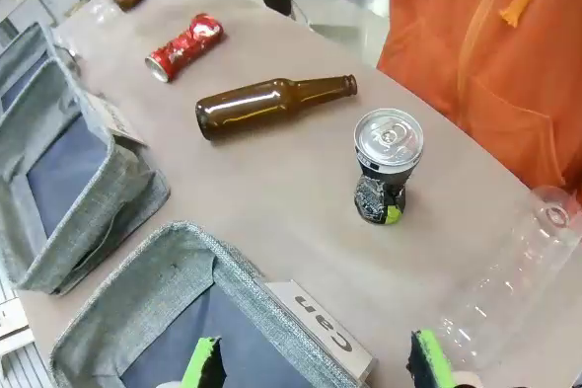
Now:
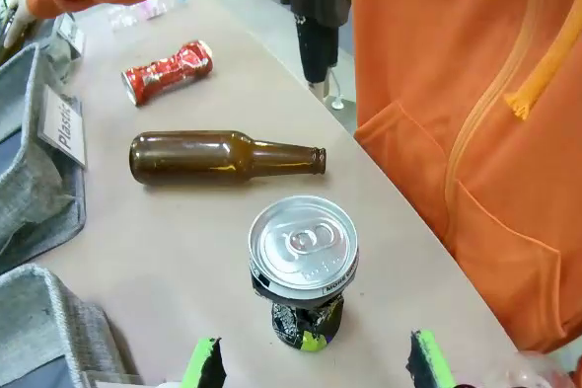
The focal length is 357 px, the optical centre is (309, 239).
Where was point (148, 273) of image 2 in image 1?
[246, 206]
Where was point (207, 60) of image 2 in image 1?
[218, 27]
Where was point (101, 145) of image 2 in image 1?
[150, 124]
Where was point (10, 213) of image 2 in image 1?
[110, 199]
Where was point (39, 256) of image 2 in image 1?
[138, 229]
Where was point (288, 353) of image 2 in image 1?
[374, 231]
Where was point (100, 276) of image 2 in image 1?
[204, 223]
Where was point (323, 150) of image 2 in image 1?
[351, 76]
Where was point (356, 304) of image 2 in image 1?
[414, 183]
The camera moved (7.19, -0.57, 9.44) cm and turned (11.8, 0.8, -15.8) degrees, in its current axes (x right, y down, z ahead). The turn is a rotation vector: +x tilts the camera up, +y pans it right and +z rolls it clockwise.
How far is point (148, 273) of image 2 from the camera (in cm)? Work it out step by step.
In image 1: (246, 206)
Lens distortion: too large to triangulate
Estimated depth ~ 30.0 cm
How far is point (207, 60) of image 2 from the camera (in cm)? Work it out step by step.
In image 1: (218, 27)
Lens distortion: too large to triangulate
Estimated depth ~ 43.0 cm
